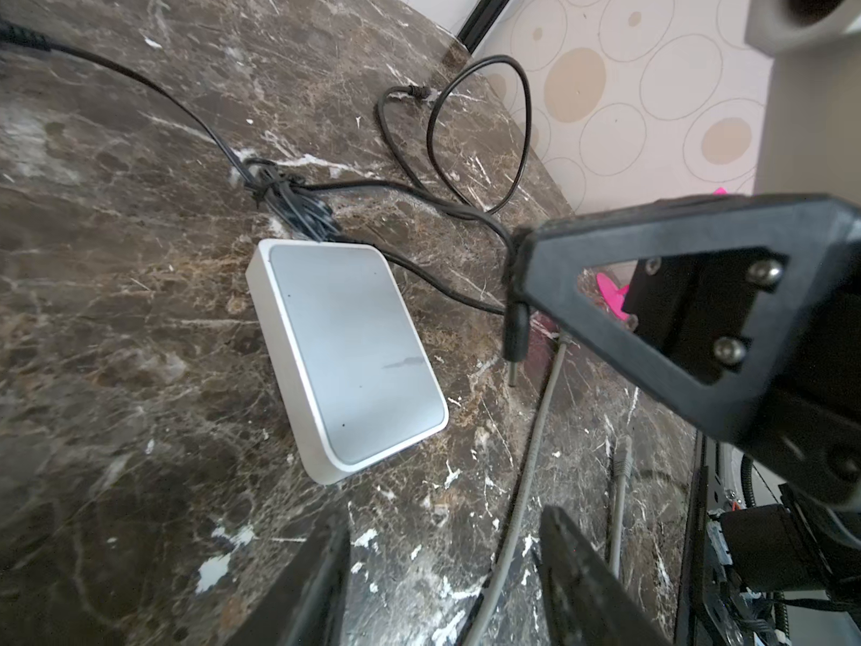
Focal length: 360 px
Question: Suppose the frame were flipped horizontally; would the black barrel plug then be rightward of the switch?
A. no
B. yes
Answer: A

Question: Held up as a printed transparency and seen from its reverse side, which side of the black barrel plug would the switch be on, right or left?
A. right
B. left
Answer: A

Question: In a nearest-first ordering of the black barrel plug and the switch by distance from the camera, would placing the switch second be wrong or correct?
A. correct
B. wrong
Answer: A

